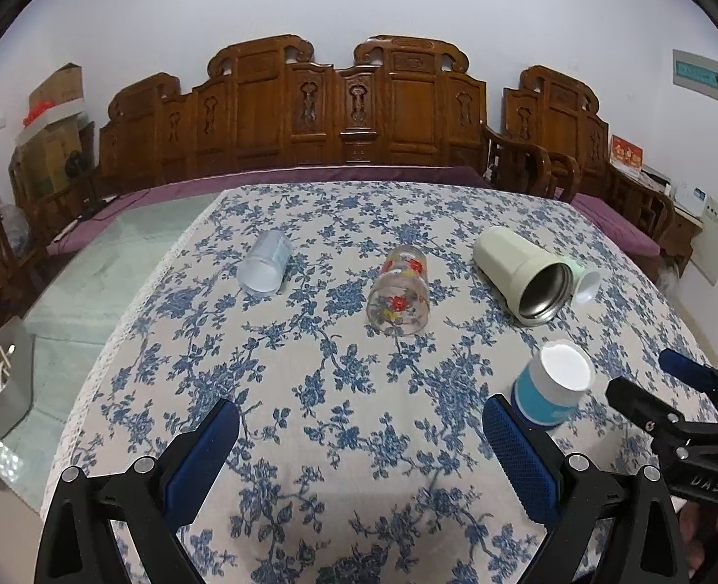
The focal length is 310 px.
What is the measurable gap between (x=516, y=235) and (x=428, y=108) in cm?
112.0

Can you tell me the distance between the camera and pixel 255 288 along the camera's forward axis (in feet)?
1.240

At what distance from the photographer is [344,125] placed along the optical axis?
1218 millimetres

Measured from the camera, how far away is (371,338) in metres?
0.320

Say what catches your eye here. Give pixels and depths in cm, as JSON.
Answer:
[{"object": "carved wooden bench", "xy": [342, 110], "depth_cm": 119.1}]

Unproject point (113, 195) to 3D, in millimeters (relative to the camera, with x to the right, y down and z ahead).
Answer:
(-1412, -590, 1268)

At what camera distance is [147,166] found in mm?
1240

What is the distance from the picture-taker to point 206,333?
32.0cm

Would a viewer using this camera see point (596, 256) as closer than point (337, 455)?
No

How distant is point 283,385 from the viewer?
0.271 m

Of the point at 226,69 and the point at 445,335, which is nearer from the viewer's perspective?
the point at 445,335

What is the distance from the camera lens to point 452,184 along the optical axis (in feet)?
3.540

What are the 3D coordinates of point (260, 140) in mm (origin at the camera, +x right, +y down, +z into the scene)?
(-453, -706, 1237)

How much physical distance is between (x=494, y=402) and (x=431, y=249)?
386 millimetres

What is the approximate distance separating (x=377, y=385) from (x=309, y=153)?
1249 mm

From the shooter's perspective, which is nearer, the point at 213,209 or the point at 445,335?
the point at 445,335

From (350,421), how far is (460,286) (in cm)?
24.1

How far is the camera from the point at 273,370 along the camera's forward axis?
0.934 ft
